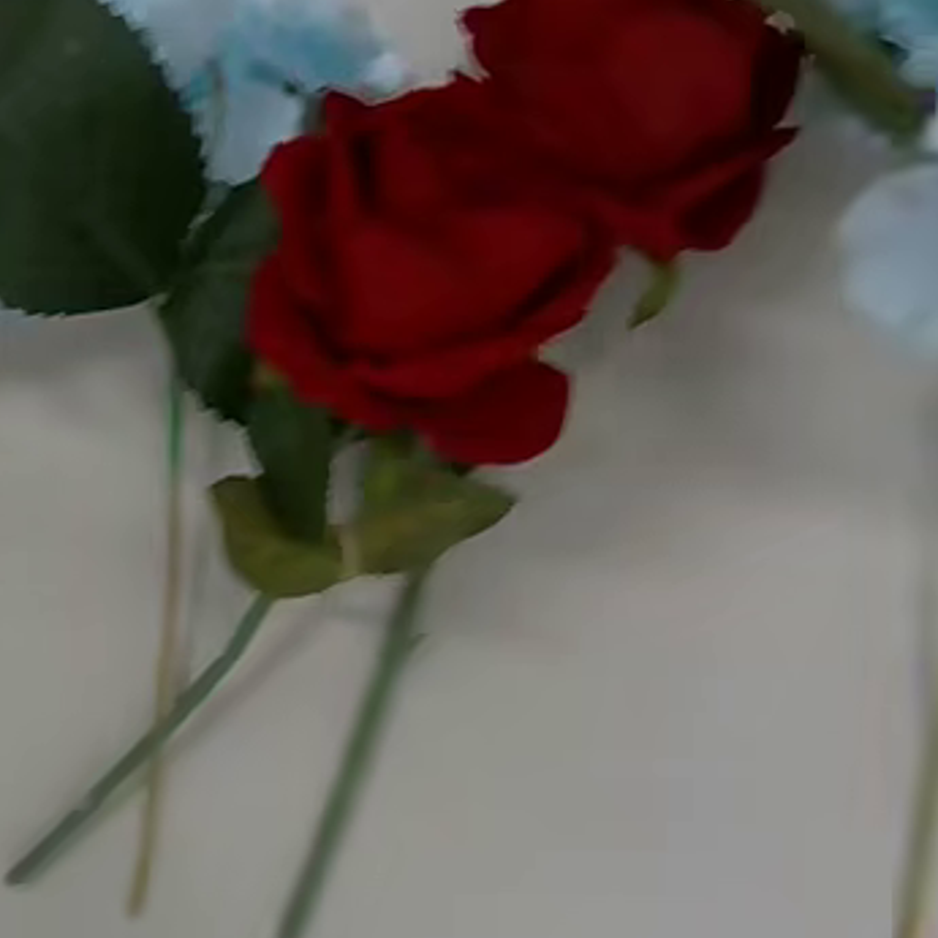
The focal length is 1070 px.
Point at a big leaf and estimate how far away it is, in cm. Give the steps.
Pixel: (47, 148)
Endpoints: (12, 304), (114, 15)
Apparent size = sqrt((114 - 12)**2 + (304 - 15)**2) = 306 px
True size ~ 8.5 cm
Depth = focal length * true size / apparent size = 1070 * 8.5 / 306 = 29.7 cm
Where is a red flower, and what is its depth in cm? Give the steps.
Pixel: (420, 262)
Endpoints: (373, 428), (478, 84)
Apparent size = sqrt((478 - 373)**2 + (428 - 84)**2) = 360 px
True size ~ 9.0 cm
Depth = focal length * true size / apparent size = 1070 * 9.0 / 360 = 26.8 cm
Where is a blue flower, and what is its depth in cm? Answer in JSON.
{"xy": [246, 69], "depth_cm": 30.6}
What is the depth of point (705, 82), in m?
0.249
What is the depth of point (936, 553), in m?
0.277
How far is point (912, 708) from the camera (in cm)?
27.9
